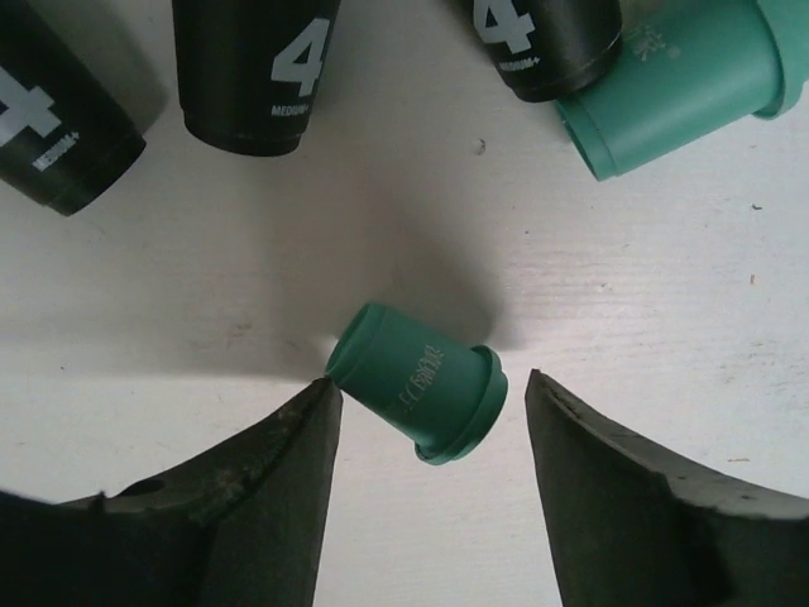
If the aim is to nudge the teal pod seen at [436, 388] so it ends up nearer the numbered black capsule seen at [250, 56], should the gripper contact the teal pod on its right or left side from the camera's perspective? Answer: Right.
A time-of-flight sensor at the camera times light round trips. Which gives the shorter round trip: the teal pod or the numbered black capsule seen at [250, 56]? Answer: The numbered black capsule.
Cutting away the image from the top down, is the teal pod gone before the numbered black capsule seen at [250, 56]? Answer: No.
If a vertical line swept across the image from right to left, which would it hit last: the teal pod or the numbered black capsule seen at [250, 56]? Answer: The numbered black capsule.
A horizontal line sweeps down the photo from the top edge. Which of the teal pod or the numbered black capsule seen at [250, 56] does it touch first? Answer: The numbered black capsule.
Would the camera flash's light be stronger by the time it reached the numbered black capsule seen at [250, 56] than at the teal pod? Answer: Yes.
